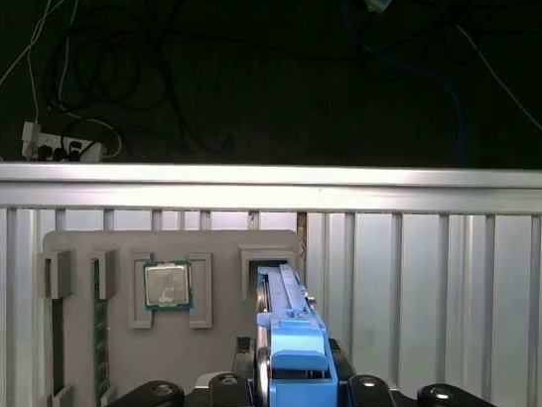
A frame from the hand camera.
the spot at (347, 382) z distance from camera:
11.4 centimeters
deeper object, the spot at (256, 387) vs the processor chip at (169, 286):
The processor chip at (169, 286)
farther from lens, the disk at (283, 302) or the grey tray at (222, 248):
The grey tray
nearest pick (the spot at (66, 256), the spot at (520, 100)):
The spot at (66, 256)
